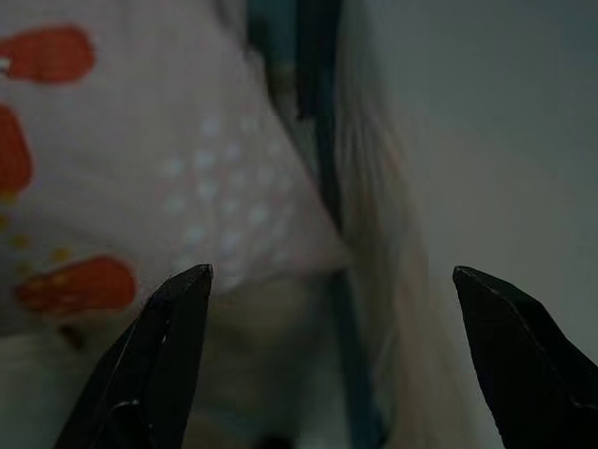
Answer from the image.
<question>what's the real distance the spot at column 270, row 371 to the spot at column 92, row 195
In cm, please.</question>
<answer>About 56.7 centimetres, straight-line.</answer>
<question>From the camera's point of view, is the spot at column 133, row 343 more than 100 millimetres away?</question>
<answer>no</answer>
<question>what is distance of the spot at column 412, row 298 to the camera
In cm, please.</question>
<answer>Approximately 34.4 centimetres.</answer>
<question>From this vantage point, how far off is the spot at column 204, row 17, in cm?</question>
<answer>Roughly 27.9 centimetres from the viewpoint.</answer>
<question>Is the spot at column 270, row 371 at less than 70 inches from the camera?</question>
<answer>yes</answer>
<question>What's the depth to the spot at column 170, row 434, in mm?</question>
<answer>Around 79 millimetres.</answer>
